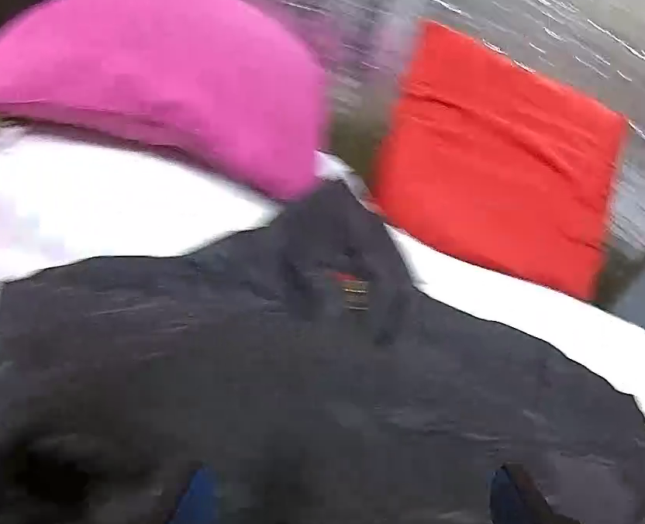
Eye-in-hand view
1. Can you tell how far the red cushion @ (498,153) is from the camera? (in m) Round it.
Roughly 0.67 meters
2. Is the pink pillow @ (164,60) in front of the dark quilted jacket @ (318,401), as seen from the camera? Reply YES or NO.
NO
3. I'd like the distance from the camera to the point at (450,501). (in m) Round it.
Roughly 0.23 meters
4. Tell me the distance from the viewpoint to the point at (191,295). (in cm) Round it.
Roughly 36 centimeters
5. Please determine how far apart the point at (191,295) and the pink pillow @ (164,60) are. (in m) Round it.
Roughly 0.22 meters
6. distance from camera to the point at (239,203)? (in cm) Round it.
Roughly 42 centimeters
